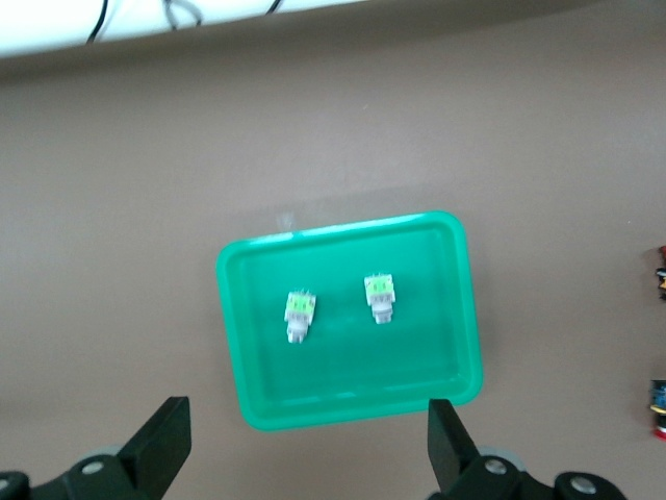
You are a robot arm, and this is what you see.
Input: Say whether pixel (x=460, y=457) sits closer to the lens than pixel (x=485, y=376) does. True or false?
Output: true
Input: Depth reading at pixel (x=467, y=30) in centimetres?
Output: 52.5 cm
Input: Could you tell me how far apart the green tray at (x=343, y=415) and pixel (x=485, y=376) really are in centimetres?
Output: 20.6 cm
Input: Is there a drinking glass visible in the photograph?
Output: No, there is not.
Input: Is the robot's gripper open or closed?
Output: It is open.
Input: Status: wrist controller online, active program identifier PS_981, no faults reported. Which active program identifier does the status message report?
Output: The active program identifier reported is PS_981.
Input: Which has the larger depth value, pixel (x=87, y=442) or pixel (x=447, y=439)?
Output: pixel (x=87, y=442)
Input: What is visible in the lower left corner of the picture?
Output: A black gripper finger.
